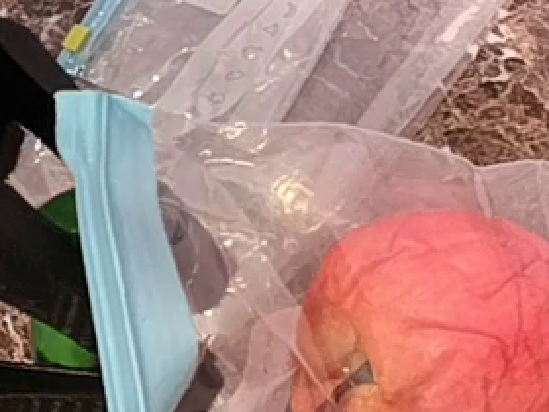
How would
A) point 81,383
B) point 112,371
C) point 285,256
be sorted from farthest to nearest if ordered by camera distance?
point 285,256 > point 81,383 > point 112,371

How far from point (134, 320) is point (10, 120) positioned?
0.064 metres

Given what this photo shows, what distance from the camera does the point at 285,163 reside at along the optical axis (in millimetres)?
273

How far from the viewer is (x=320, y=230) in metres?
0.262

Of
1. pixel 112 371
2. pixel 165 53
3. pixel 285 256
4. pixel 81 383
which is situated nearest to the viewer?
pixel 112 371

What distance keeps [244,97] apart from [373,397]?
170 millimetres

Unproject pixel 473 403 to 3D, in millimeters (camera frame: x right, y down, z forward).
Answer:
(50, 48, 157)

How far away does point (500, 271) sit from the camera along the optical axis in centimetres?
17.0

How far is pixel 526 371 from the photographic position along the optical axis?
161mm

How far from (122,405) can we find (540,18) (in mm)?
252

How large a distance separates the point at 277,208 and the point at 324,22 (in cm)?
9.2

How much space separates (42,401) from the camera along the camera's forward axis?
0.362ft

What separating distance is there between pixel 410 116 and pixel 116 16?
163 millimetres

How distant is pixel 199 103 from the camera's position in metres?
0.303

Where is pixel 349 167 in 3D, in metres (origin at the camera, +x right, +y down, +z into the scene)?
(0.030, -0.015, 0.269)

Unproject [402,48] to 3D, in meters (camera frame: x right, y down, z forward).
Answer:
(0.057, -0.067, 0.286)

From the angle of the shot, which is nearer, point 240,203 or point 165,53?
point 240,203

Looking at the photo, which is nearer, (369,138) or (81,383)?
(81,383)

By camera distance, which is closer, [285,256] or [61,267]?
[61,267]

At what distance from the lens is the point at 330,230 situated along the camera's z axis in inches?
10.26

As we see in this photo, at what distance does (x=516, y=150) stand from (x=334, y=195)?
0.076 meters

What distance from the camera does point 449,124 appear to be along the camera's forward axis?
0.270 metres

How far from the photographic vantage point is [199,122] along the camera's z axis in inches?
11.65
